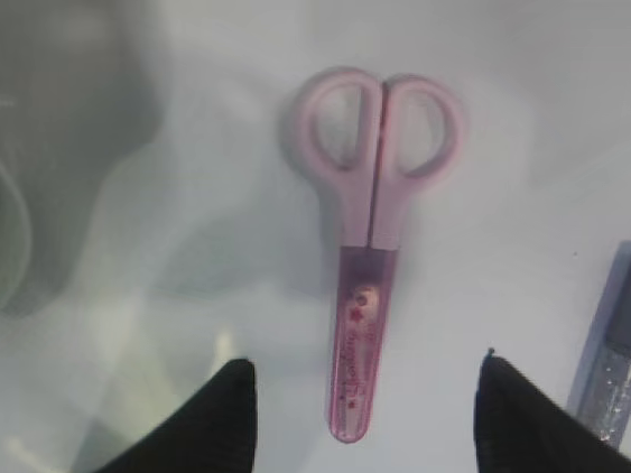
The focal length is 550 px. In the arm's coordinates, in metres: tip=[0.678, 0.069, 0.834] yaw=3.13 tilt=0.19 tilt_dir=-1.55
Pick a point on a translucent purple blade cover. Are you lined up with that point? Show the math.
Translucent purple blade cover: pixel (367, 304)
Spot straight below the gripper: (364, 311)
Error right in the picture ≈ 0.000 m
Error up in the picture ≈ 0.002 m
Picture right, in the arm's axes = (cos(yaw), sin(yaw)) = (cos(3.13), sin(3.13)) = (-1.000, 0.012)
Picture up, in the arm's axes = (-sin(yaw), cos(yaw)) = (-0.012, -1.000)
Move = error right × picture right + error up × picture up = 0.000 × (-1.000, 0.012) + 0.002 × (-0.012, -1.000) = (0.000, -0.002) m
New position = tip + move = (0.678, 0.069) + (0.000, -0.002) = (0.678, 0.067) m
Length of the move = √(0.000² + (-0.002)²) = 0.002 m
Lined up (within 0.02 m)? 0.002 < 0.02, so yes
